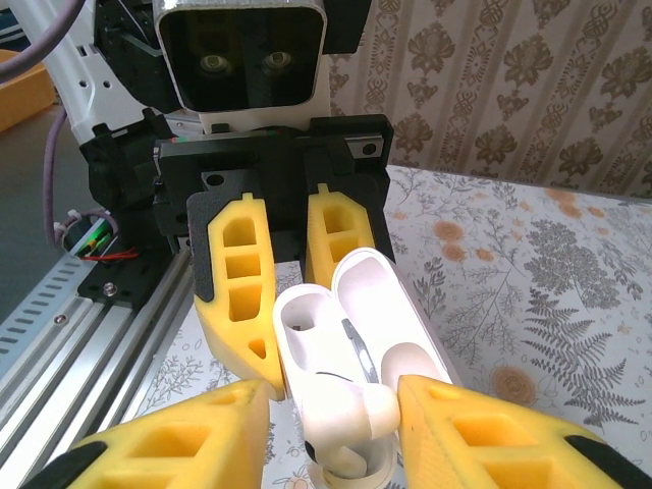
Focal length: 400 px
### The point at 545,391 is how far from the camera?
A) 659 mm
B) 363 mm
B) 363 mm

### Using depth, how far is the point at 501,372 from the point at 554,32?
A) 890 mm
B) 1660 mm
C) 477 mm
C) 477 mm

### Compute the depth of the point at 501,372 in camera coordinates.
A) 739 mm
B) 375 mm
B) 375 mm

### Is the point at 540,126 or the point at 554,32 the nearer one?
A) the point at 540,126
B) the point at 554,32
B) the point at 554,32

### Tell me if the point at 43,346 is farther away than the point at 336,327.
A) No
B) Yes
B) Yes

### How far apart are the point at 545,391 and the point at 43,346 in real space, point to point?
A) 900 mm
B) 465 mm
C) 1744 mm
B) 465 mm

### What's the depth of the point at 336,241 in this frame?
A) 134 mm
B) 28 mm
C) 292 mm
D) 61 mm
A) 134 mm

